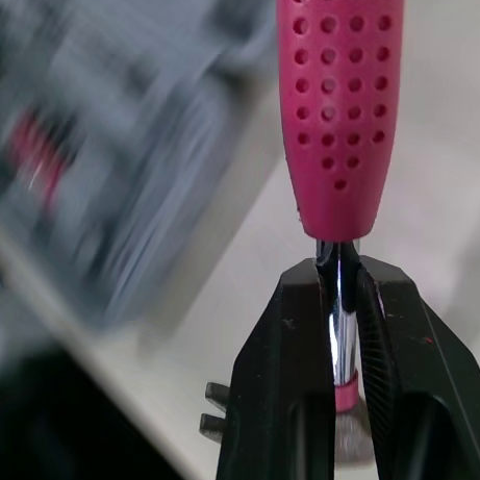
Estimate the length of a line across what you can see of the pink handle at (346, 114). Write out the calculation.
Physical size ≈ 2.1 cm
Endpoints: (282, 114), (396, 114)
Apparent size = 396 - 282 = 114 px
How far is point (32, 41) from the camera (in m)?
0.202
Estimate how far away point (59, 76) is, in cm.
19.2
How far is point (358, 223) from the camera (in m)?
0.084
